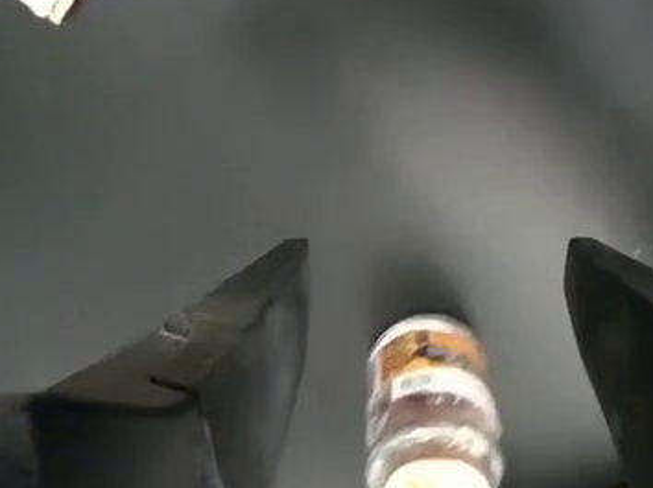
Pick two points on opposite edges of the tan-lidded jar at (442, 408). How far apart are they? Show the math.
Physical size ≈ 3.9 cm
Endpoints: (368, 408), (495, 408)
Apparent size = 495 − 368 = 127 px
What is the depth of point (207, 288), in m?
0.204
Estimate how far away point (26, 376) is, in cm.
22.0
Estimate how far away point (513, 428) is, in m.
0.227
